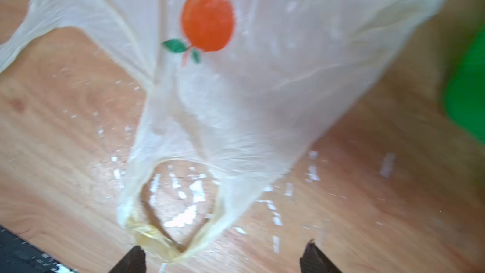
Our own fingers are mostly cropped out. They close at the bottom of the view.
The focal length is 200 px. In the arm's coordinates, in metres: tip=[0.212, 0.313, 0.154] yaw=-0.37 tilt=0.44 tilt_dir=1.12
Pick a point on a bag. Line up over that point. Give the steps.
Bag: at (252, 47)
Where the gripper would land: (221, 184)
Error right in the picture ≈ 0.034 m
Error up in the picture ≈ 0.143 m
Picture right, in the arm's axes = (cos(yaw), sin(yaw)) = (cos(-0.37), sin(-0.37)) = (0.932, -0.362)
Picture up, in the arm's axes = (-sin(yaw), cos(yaw)) = (0.362, 0.932)
Move = error right * picture right + error up * picture up = 0.034 * (0.932, -0.362) + 0.143 * (0.362, 0.932) = (0.083, 0.121) m
Target = tip + move = (0.212, 0.313) + (0.083, 0.121) = (0.295, 0.434) m
Length of the move = sqrt(0.083^2 + 0.121^2) = 0.147 m
Lined up before moving (within 0.02 m)? 0.147 >= 0.02, so no
